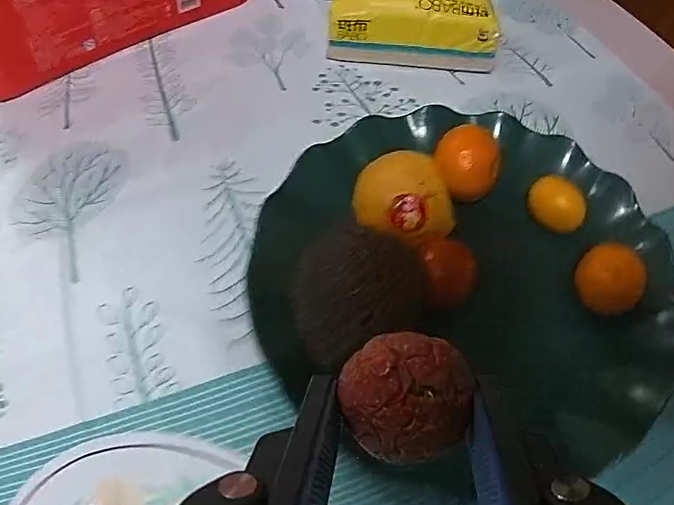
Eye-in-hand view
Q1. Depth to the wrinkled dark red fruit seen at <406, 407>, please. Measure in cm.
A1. 10.2 cm

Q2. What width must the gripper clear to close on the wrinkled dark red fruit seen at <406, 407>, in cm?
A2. 3.0 cm

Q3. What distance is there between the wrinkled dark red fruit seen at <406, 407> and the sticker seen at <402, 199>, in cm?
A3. 15.5 cm

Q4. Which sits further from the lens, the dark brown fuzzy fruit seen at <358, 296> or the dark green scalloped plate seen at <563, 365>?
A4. The dark green scalloped plate

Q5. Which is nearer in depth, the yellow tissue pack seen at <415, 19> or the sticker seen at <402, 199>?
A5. The sticker

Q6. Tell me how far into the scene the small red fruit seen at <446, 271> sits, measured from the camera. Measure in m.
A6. 0.243 m

